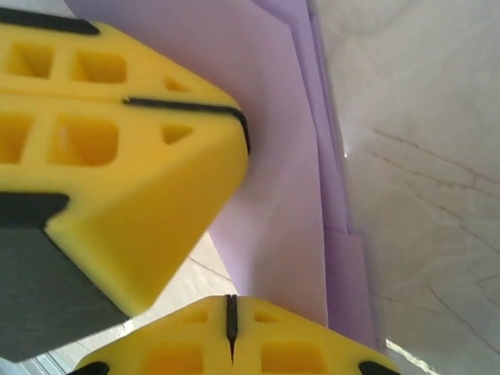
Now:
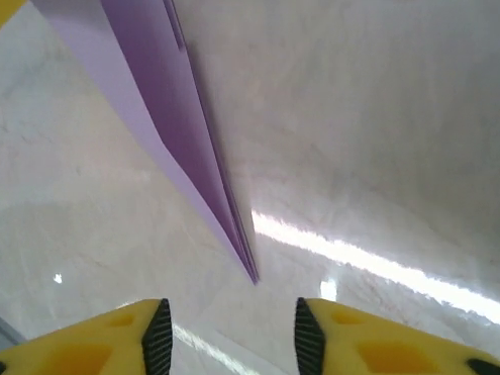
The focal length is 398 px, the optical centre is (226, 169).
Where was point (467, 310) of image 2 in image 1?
out of view
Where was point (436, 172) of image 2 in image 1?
out of view
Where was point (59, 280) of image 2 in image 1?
hidden
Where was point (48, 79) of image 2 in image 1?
hidden
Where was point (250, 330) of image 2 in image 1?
out of view
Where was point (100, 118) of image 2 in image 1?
hidden
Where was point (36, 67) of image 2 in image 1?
hidden
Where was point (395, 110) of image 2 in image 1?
out of view
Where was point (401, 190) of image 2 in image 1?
out of view
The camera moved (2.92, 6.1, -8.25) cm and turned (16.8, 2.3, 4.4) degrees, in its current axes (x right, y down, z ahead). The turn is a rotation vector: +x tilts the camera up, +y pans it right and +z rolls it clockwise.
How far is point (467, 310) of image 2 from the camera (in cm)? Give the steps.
In image 1: out of view, so can't triangulate
Depth ≈ 11.7 cm
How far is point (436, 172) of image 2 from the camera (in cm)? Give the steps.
In image 1: out of view, so can't triangulate
Depth ≈ 11.5 cm
